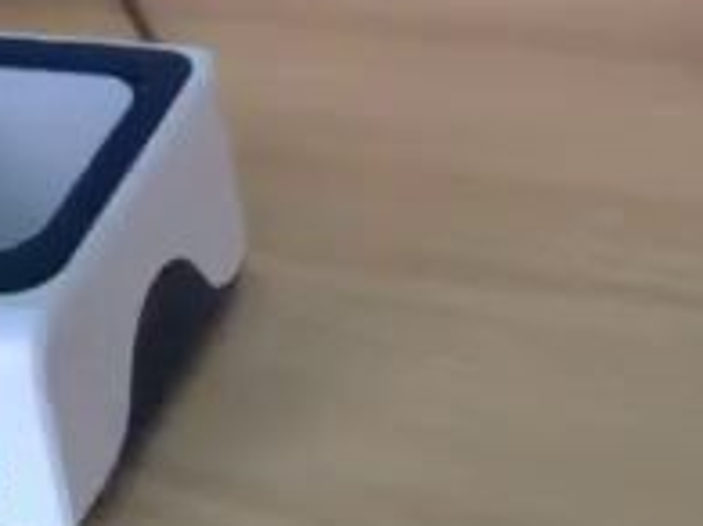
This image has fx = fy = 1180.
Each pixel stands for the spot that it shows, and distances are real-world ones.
A straight line from the spot at pixel (210, 419) to the spot at pixel (495, 167) would be 13.1cm long.
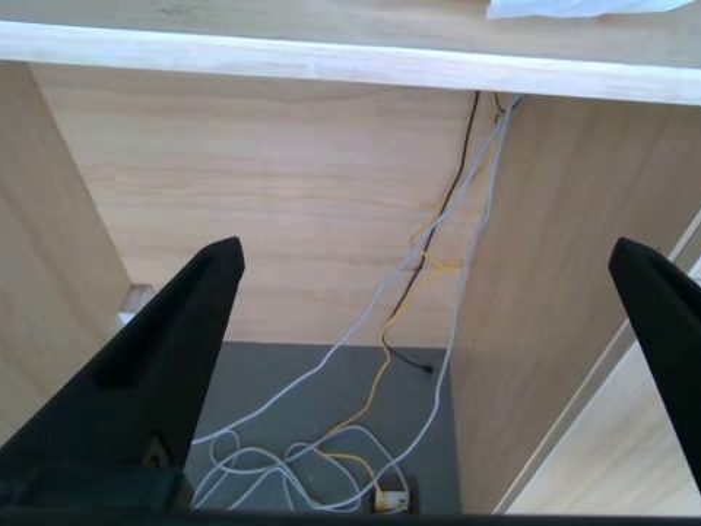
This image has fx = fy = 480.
A straight line from the spot at pixel (390, 181) to the spot at pixel (437, 488) would be 65.6cm long.
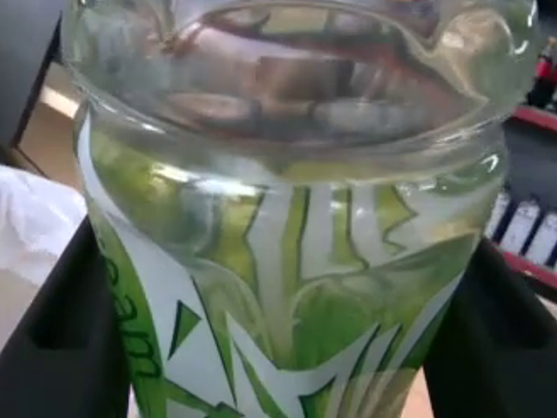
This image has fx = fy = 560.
A straight line from the spot at pixel (46, 410) to the spot at pixel (49, 159) would be 75.3cm long.
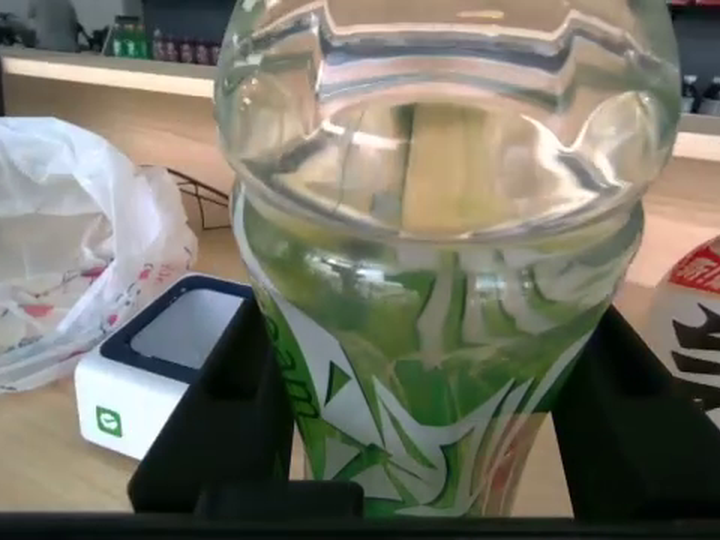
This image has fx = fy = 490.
A straight line from the spot at pixel (26, 251) to the spot at pixel (65, 275) would be 7.1cm long.
